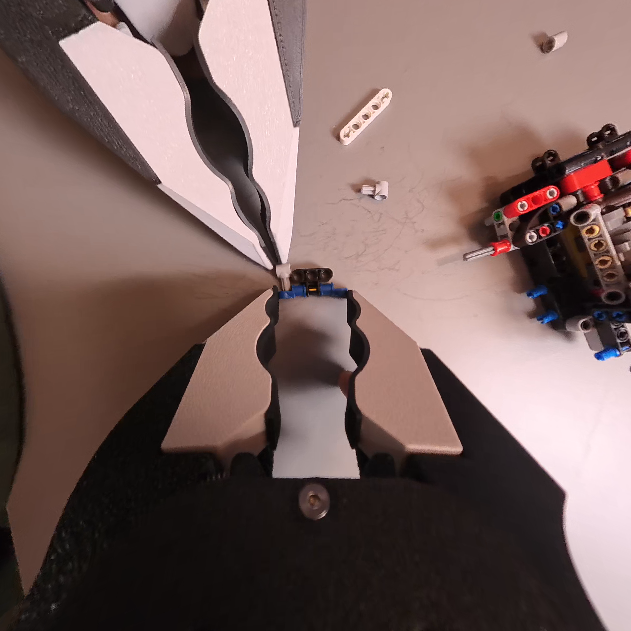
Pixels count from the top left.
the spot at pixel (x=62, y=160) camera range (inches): 6.0
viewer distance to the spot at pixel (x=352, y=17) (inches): 6.1
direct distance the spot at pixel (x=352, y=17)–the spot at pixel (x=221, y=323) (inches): 7.7
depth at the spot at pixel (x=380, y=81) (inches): 6.2
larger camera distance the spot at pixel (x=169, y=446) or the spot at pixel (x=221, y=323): spot at pixel (x=221, y=323)
